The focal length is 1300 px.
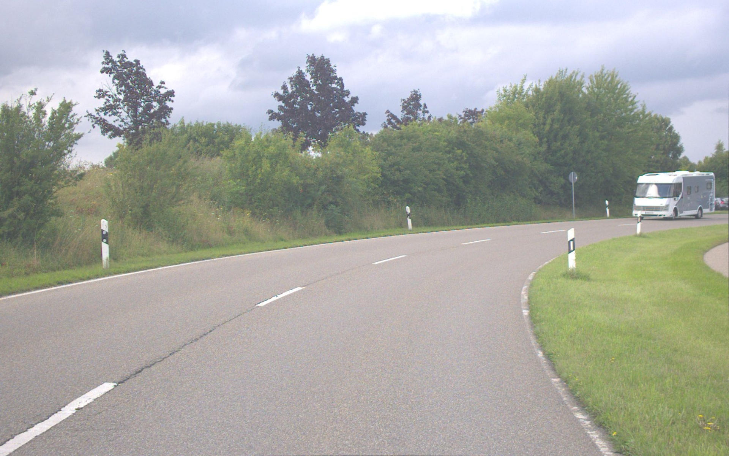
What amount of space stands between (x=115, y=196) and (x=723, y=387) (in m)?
29.6

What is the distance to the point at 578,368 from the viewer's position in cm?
1154

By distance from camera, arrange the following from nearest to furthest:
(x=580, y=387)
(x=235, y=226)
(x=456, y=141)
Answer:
1. (x=580, y=387)
2. (x=235, y=226)
3. (x=456, y=141)

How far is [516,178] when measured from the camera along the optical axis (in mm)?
72279

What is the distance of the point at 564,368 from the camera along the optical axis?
11.9 meters

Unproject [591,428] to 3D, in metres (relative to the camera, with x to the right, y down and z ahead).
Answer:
(1.57, 1.39, 8.90)

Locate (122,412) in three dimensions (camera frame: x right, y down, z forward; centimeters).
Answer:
(-172, 135, 936)

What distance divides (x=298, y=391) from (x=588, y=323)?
20.0 ft

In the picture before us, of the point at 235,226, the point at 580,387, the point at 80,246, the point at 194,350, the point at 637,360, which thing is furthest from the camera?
the point at 235,226

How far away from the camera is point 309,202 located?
49.1 meters

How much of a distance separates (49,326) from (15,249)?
1320 cm

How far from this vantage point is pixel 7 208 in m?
28.7

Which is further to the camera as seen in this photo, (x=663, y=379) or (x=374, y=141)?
(x=374, y=141)

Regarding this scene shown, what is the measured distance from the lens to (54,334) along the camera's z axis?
14.2 metres

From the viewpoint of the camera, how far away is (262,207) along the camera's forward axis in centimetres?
4544

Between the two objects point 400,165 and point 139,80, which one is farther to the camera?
point 400,165

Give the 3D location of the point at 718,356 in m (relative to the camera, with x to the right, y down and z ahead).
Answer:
(3.53, 1.31, 12.86)

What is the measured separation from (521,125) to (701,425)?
67320 millimetres

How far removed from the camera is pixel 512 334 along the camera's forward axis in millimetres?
14940

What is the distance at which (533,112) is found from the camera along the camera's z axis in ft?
248

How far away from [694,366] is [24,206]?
64.3ft

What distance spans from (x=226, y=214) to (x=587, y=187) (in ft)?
133

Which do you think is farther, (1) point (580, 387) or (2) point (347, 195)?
(2) point (347, 195)
